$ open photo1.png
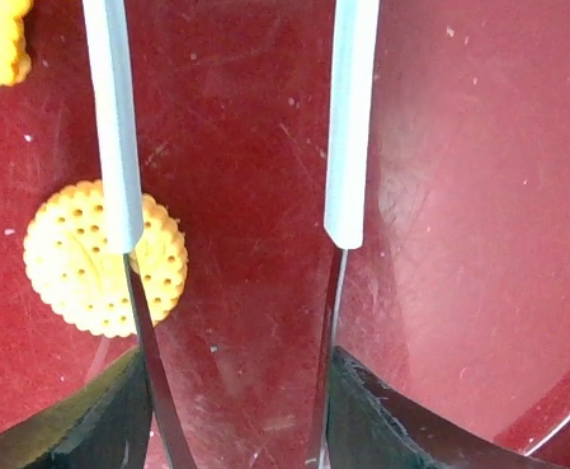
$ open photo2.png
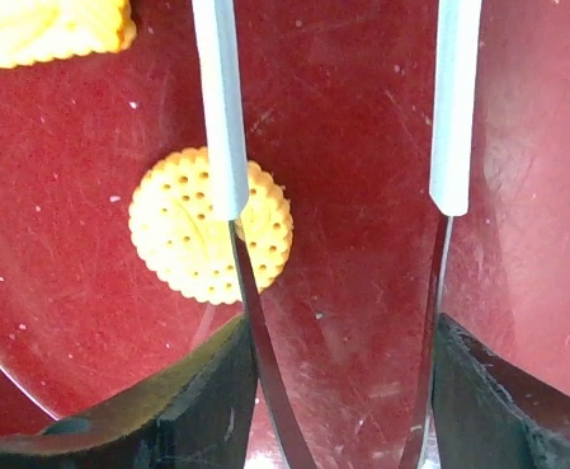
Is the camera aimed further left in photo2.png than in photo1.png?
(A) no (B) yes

B

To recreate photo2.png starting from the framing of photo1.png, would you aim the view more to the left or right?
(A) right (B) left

B

